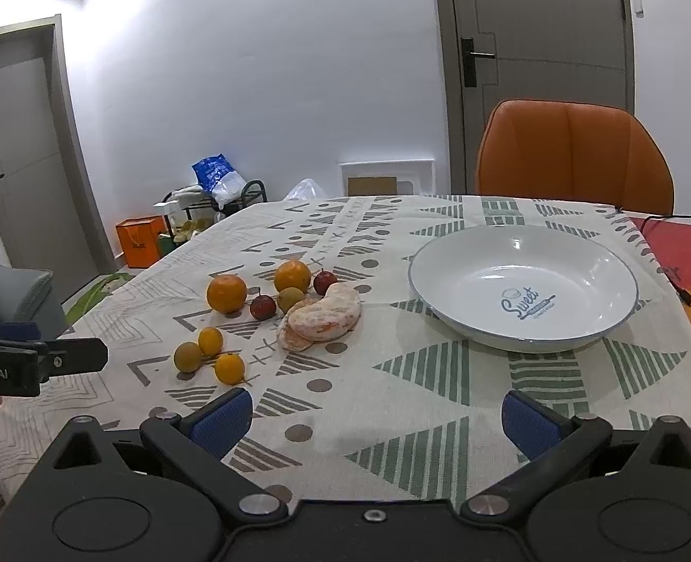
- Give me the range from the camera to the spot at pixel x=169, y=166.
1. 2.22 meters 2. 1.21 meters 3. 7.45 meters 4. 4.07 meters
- 1
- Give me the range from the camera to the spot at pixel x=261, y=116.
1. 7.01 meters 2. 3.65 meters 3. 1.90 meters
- 3
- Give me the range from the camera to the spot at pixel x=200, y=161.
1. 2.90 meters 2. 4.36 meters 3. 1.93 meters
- 3
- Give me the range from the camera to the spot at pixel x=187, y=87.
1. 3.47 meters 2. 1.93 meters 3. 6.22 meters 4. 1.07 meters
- 2
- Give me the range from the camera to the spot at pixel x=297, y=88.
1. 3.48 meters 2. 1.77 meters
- 2
